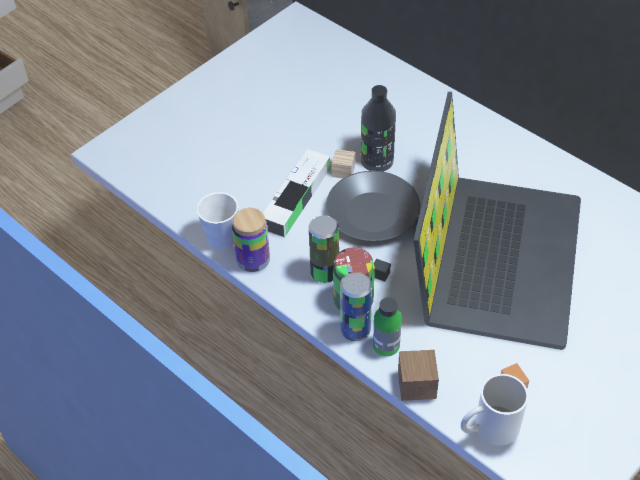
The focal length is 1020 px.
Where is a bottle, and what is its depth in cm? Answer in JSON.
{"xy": [378, 131], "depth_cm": 195.0}
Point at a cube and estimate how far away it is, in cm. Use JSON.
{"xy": [343, 163], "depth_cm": 199.9}
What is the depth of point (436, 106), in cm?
215.6
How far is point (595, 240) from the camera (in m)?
1.91
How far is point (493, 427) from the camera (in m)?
1.61
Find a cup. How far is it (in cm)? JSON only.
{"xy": [215, 214], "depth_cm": 191.8}
